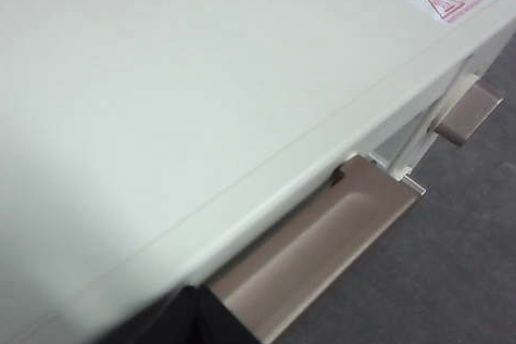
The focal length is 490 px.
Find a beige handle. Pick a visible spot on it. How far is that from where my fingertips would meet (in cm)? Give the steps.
Where the fingertips would meet: pixel (199, 322), depth ≈ 12.3 cm
Beige handle: pixel (323, 247), depth ≈ 15.7 cm
Forward = object depth − fingertip depth = 15.7 − 12.3 = 3.4 cm
Right of the fingertips ≈ 4.0 cm
Down from the fingertips ≈ -1.6 cm
Straight-line distance = √(forward² + right² + down²) = √(3.4² + 4.0² + (-1.6)²) = 5.5 cm
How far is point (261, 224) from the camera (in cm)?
15.0
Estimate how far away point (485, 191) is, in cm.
44.2
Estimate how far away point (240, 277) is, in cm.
14.7
